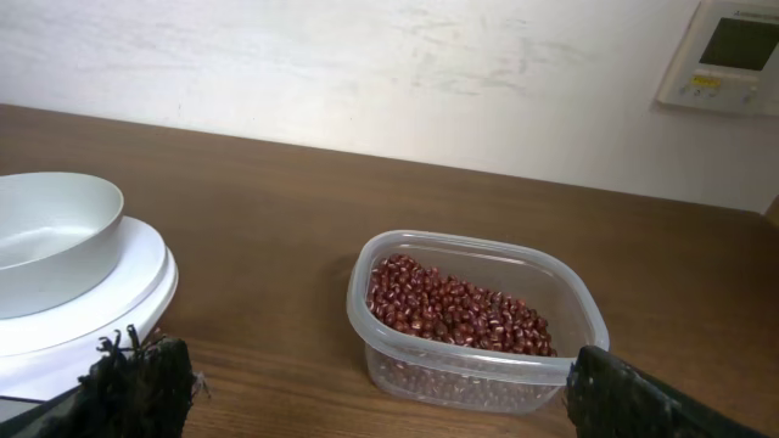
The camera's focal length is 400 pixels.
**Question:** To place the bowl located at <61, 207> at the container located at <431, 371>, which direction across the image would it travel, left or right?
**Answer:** right

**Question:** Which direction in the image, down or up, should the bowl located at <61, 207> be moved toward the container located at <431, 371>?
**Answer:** down

